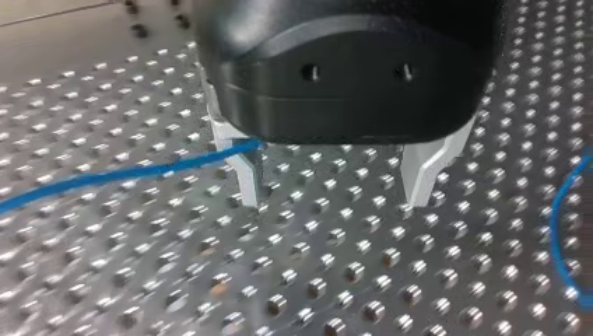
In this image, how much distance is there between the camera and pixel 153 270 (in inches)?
7.92

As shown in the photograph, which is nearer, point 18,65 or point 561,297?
point 561,297

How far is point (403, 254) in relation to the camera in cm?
21.2

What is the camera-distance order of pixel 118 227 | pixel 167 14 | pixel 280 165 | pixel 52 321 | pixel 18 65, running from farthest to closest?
pixel 167 14 > pixel 18 65 > pixel 280 165 > pixel 118 227 > pixel 52 321

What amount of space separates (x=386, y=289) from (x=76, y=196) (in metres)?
0.165

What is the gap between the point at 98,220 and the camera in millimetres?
215

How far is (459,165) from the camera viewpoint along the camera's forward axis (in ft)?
0.801

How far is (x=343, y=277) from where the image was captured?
0.666 feet

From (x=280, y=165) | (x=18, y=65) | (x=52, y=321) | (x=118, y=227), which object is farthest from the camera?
(x=18, y=65)

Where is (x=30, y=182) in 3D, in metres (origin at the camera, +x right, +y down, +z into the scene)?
(-0.144, 0.001, 0.226)

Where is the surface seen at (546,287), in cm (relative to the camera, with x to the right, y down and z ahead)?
(11.8, 5.1, 20.5)

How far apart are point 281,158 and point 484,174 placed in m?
0.115

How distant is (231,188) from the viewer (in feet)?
0.752

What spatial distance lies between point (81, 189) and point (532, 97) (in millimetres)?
279

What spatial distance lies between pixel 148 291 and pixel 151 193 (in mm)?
54

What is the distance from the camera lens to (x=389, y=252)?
212 mm

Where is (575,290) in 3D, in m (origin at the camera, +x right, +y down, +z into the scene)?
(0.132, 0.053, 0.205)

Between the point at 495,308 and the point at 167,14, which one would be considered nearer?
the point at 495,308

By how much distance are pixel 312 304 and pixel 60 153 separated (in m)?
0.163

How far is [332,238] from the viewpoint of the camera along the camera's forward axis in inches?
8.45

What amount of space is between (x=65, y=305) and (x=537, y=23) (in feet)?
1.186

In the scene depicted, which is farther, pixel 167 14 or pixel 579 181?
pixel 167 14

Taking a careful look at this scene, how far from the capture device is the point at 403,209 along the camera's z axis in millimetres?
225
